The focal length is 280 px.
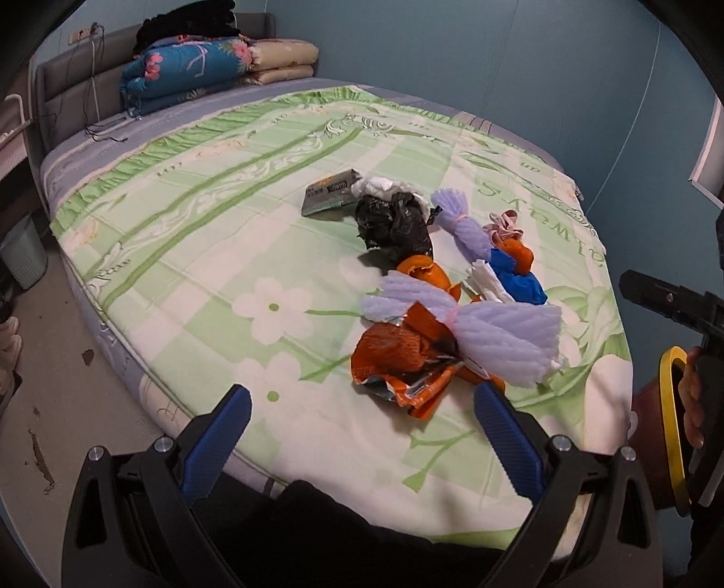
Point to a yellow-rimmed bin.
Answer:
(670, 421)

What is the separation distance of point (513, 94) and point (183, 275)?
5.892 ft

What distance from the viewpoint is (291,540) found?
0.108m

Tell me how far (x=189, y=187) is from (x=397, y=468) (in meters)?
0.459

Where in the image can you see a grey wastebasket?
(23, 253)

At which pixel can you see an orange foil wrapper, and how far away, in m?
[398, 367], 0.182 m

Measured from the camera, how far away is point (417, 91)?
4.400ft

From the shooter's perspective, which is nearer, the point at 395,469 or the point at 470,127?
the point at 395,469

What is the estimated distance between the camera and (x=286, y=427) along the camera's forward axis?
0.559 feet

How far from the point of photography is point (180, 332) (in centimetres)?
19.8

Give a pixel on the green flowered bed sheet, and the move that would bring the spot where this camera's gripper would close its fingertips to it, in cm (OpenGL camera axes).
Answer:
[204, 253], offset (-16.8, 9.2, -12.9)

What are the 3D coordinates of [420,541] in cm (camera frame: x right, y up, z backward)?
(3.4, -13.9, -12.0)

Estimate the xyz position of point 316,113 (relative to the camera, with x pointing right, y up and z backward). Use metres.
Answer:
(-0.135, 0.565, -0.661)

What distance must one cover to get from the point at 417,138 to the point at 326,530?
2.444 feet

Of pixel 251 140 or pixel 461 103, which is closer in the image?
pixel 251 140

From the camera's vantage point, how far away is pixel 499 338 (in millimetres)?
152

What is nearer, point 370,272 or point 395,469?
point 395,469

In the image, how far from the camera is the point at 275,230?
0.304 metres

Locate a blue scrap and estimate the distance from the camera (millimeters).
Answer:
[521, 281], 267 millimeters

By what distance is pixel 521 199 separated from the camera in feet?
1.612

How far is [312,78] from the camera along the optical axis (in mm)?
1399

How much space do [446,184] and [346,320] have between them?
1.216 ft

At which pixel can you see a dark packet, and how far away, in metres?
(328, 192), 0.319 metres
